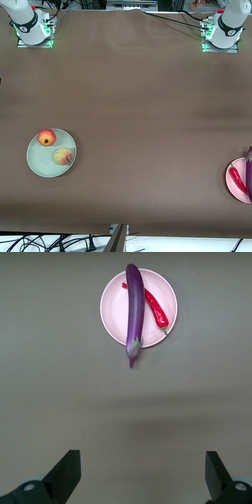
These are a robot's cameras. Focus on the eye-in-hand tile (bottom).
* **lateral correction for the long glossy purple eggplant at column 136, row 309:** left
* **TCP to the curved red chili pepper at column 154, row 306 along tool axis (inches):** 15
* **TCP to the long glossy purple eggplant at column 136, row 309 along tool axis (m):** 0.35
